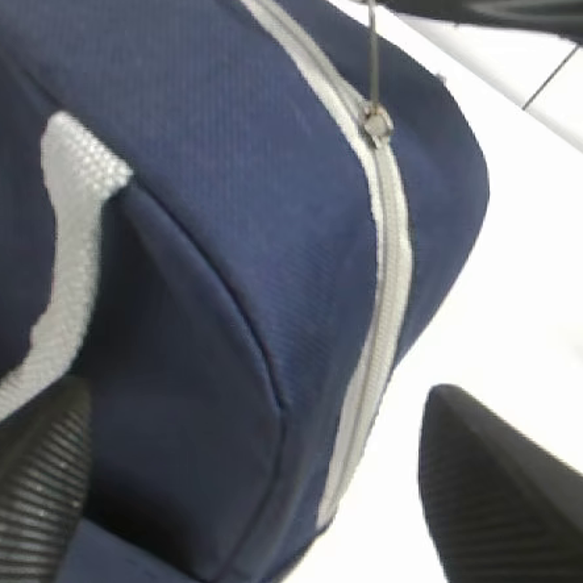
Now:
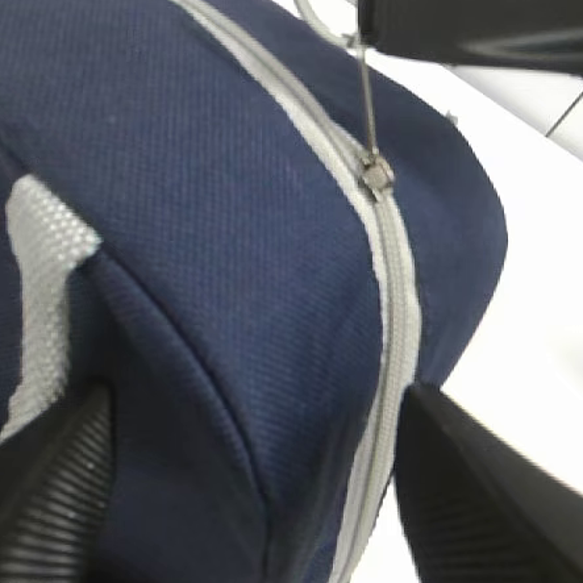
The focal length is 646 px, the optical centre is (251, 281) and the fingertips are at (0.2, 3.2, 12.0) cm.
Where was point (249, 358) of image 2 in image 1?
[267, 281]
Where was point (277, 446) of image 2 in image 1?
[290, 358]
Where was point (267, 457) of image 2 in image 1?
[282, 367]
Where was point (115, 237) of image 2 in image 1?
[145, 170]
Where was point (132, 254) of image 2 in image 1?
[161, 186]
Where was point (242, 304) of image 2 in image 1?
[260, 233]
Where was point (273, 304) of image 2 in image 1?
[286, 235]
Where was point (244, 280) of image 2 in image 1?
[261, 213]
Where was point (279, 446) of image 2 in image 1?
[292, 358]
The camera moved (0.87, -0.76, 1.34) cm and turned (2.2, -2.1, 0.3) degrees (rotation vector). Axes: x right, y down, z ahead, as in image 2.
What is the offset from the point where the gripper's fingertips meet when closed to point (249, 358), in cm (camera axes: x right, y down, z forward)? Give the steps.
In image 1: (267, 281)
Lens distortion: small
With the camera's turn undone = (267, 281) rotated by (-2.2, 2.1, -0.3) degrees = (291, 306)
Disparity in y = 306 - 358 = -52 px
Pixels from centre = 306 - 281 = 25 px
Depth = (focal length * move down - pixels from centre * move ahead) / disparity = (646 * (-0.76) - 25 * 1.34) / (-52) = (-490.96 - 33.5) / (-52) = -524.46 / (-52) = 10.1 cm
Right of the camera = (x - centre x) * depth / focal length = (249 - 251) * 10.1 / 646 = 0.0 cm
Down from the camera = (y - centre y) * depth / focal length = (358 - 281) * 10.1 / 646 = 1.2 cm
From the fingertips = (right, down, depth) - fingertips = (0.0, 1.2, 10.1) - (0.2, 3.2, 12.0) = (-0.2, -2.0, -1.9) cm
Between the fingers? no
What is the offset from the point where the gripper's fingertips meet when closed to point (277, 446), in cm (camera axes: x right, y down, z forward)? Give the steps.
In image 1: (290, 358)
Lens distortion: small
With the camera's turn undone = (290, 358) rotated by (-2.2, 2.1, -0.3) degrees = (315, 383)
Disparity in y = 383 - 446 = -63 px
Pixels from centre = 383 - 281 = 102 px
Depth = (focal length * move down - pixels from centre * move ahead) / disparity = (646 * (-0.76) - 102 * 1.34) / (-63) = (-490.96 - 136.68) / (-63) = -627.64 / (-63) = 10.0 cm
Right of the camera = (x - centre x) * depth / focal length = (277 - 251) * 10.0 / 646 = 0.4 cm
Down from the camera = (y - centre y) * depth / focal length = (446 - 281) * 10.0 / 646 = 2.6 cm
From the fingertips = (right, down, depth) - fingertips = (0.4, 2.6, 10.0) - (0.2, 3.2, 12.0) = (0.2, -0.6, -2.0) cm
Between the fingers? maybe
